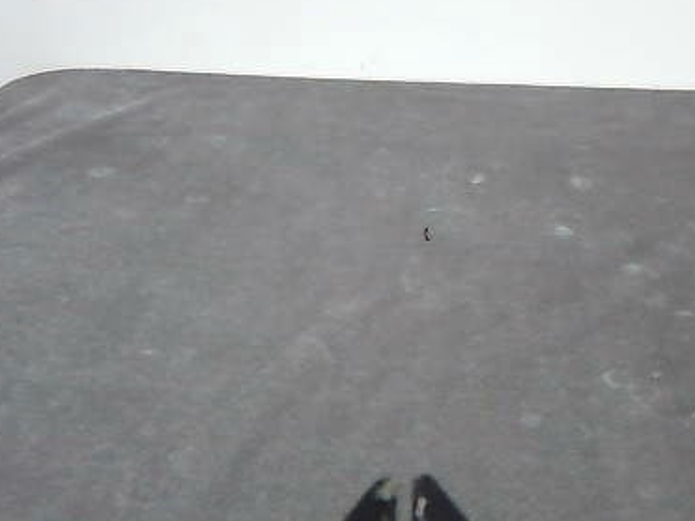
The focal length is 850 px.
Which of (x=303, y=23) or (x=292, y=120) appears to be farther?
(x=303, y=23)

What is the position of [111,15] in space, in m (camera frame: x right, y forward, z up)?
(-0.194, 0.730, 0.202)

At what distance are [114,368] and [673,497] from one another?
0.766ft

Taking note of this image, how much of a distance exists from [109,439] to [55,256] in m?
0.16

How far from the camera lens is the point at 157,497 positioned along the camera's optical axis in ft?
0.99

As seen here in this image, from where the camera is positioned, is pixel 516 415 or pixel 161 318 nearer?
pixel 516 415

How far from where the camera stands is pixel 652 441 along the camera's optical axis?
0.32 metres

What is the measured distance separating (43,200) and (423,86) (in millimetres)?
331

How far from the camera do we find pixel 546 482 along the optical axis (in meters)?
0.30

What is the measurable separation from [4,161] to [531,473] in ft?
1.40

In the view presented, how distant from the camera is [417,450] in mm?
319

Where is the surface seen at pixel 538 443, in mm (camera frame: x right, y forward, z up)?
(74, 320, -71)

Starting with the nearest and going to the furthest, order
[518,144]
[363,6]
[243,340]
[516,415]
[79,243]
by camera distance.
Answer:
[516,415] < [243,340] < [79,243] < [518,144] < [363,6]

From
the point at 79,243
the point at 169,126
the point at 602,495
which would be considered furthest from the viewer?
the point at 169,126

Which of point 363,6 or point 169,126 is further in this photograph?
point 363,6

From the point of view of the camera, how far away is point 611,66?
69.7 centimetres

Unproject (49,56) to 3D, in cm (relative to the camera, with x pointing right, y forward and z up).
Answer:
(-25.1, 75.1, 17.2)

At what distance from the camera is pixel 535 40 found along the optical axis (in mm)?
695

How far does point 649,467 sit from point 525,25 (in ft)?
1.54

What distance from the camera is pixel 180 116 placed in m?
0.66

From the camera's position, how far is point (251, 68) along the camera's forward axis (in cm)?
73.8

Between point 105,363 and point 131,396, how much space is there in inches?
1.14

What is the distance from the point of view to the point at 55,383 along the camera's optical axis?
364 mm
